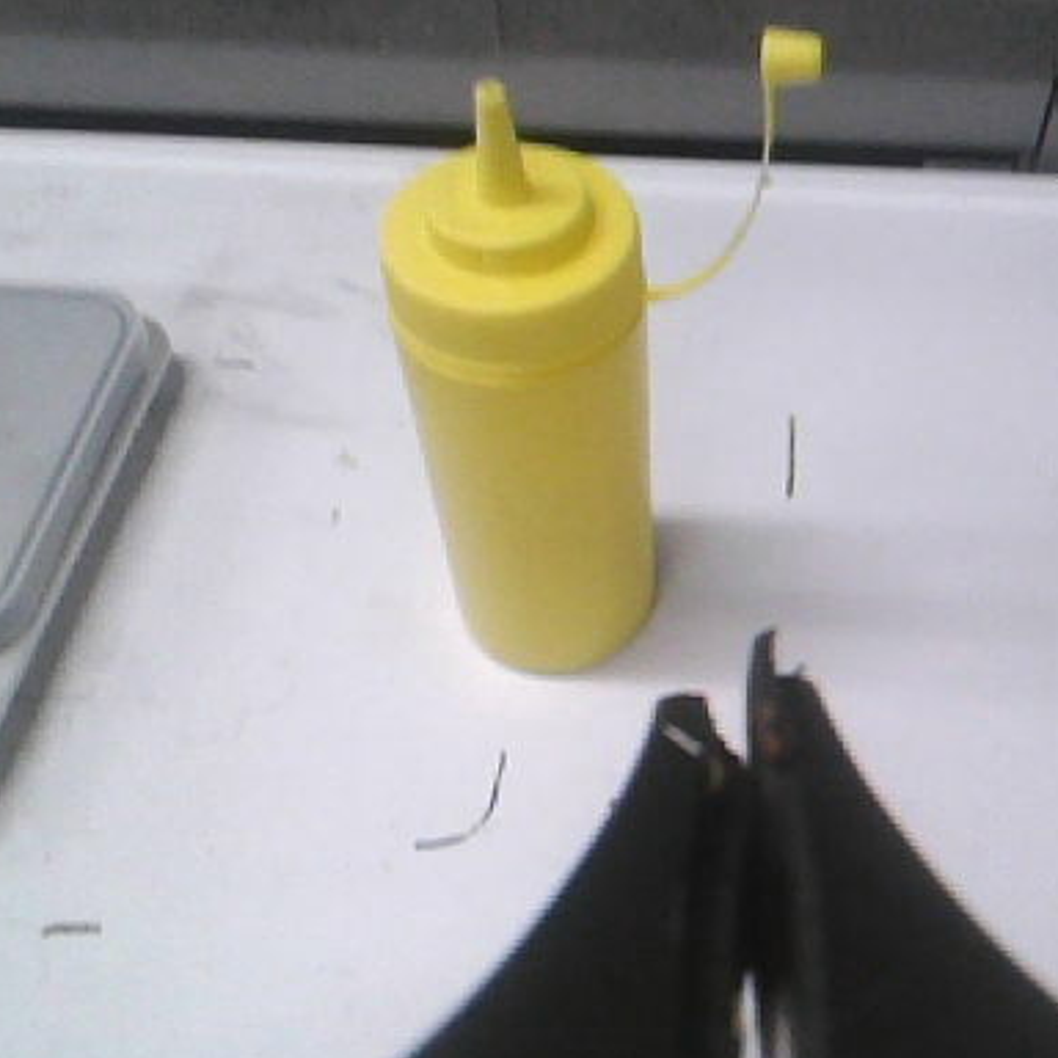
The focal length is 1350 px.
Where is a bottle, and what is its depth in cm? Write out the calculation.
Position in the image: (513, 263)
Endpoints: (409, 389), (647, 361)
Span in pixels = √((647 − 409)² + (389 − 361)²) = 240 px
Physical span ≈ 5.7 cm
Distance = focal length × physical span / span in pixels = 1350 × 5.7 / 240 = 32.1 cm
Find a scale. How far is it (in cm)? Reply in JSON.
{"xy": [4, 406], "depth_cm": 43.5}
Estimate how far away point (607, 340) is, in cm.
31.3
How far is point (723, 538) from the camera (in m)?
0.456
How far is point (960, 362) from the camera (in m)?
0.510
